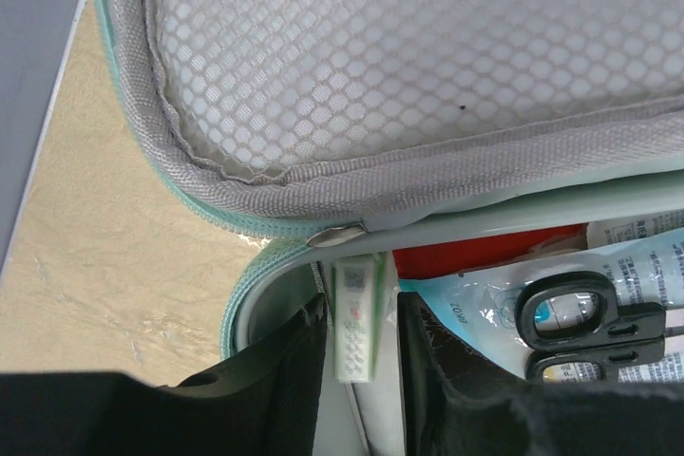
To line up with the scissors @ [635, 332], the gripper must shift right.
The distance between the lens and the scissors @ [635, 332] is 0.135 m.
